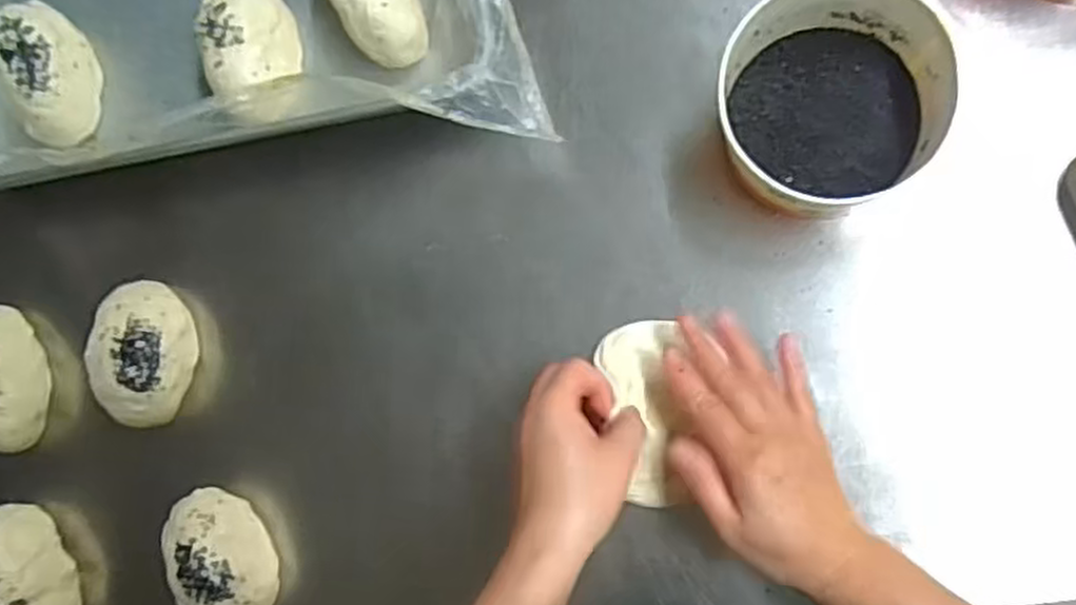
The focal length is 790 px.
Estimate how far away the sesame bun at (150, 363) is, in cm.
52.4
